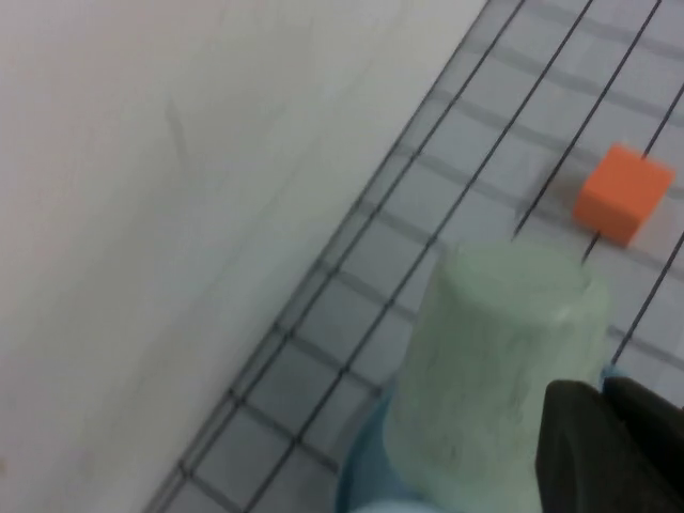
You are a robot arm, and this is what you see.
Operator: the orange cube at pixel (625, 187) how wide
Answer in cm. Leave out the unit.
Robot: 3.8
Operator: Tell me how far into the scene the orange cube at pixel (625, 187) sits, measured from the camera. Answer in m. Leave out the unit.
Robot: 0.366
